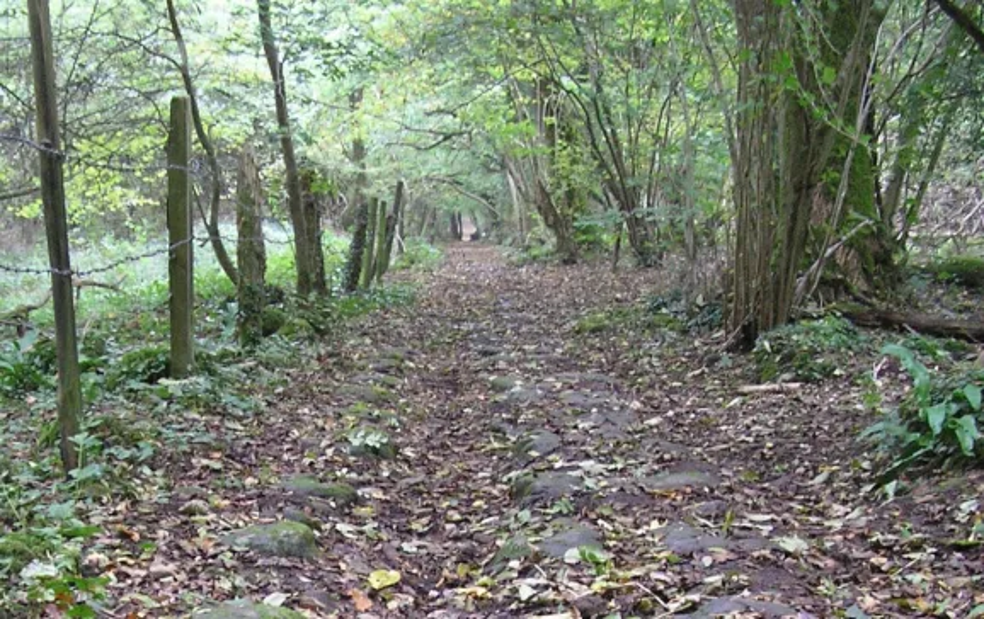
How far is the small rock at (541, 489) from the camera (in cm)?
445.1
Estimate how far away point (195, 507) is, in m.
3.844
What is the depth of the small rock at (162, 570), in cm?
317.2
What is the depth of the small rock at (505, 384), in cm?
706.6
